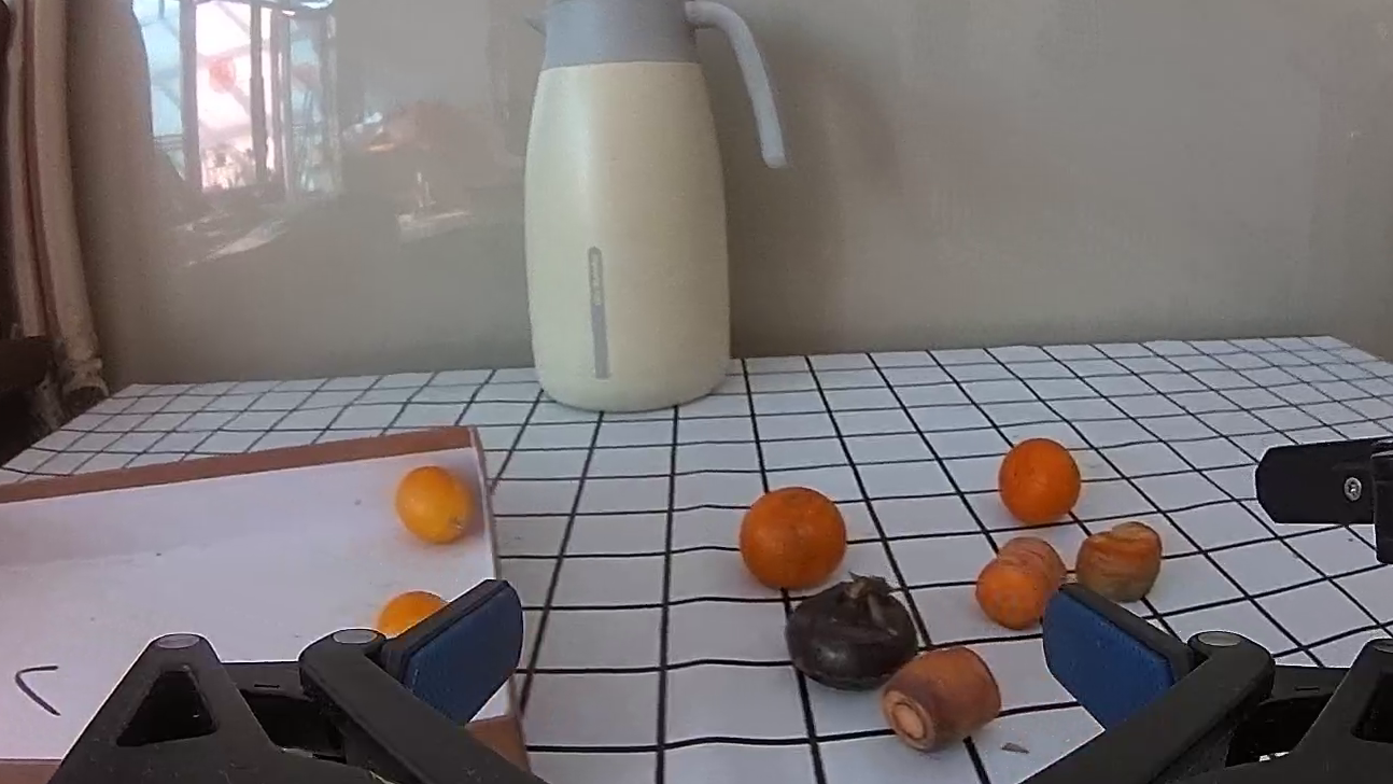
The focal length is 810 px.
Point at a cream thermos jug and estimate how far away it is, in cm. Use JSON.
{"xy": [625, 183], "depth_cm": 46.1}
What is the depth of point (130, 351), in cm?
58.5
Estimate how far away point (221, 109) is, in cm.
53.6
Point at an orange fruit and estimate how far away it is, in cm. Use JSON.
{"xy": [793, 528], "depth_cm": 30.5}
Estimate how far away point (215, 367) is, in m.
0.601
